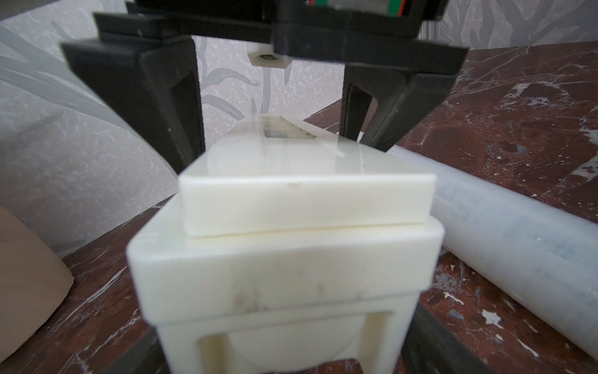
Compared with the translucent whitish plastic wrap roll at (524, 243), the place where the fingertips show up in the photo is lower.
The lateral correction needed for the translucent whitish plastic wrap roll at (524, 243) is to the right.
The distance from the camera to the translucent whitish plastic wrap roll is 127 millimeters.
